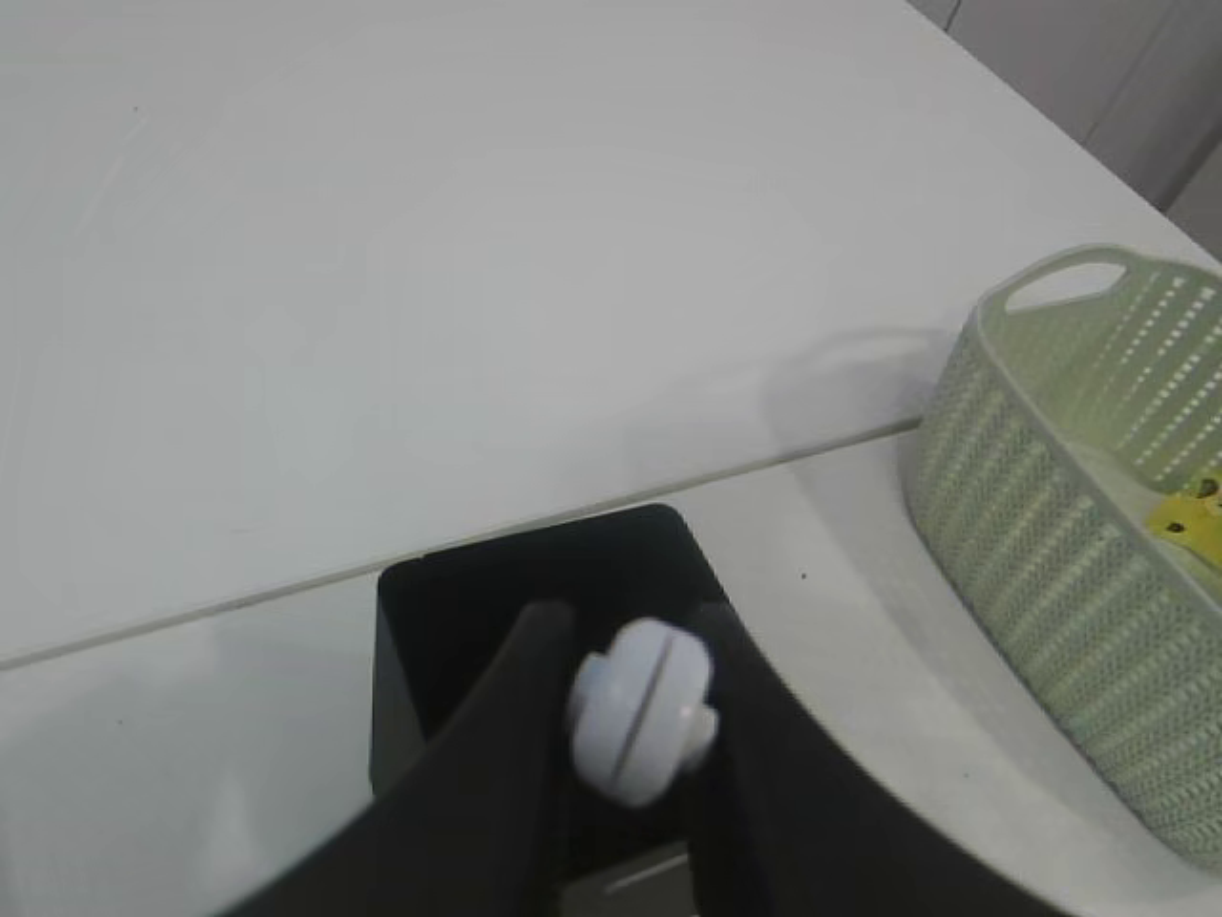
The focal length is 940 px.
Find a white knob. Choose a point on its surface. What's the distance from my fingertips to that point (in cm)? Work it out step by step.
Where the fingertips would meet: at (630, 675), depth ≈ 12.0 cm
White knob: at (642, 725), depth ≈ 8.7 cm
Forward = object depth - fingertip depth = 8.7 - 12.0 = -3.3 cm
Right of the fingertips ≈ 0.0 cm
Down from the fingertips ≈ -0.4 cm
Total distance = √(forward² + right² + down²) = √((-3.3)² + 0.0² + (-0.4)²) = 3.3 cm
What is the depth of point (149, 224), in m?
0.409
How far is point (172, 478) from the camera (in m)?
0.325
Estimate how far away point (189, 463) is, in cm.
33.1
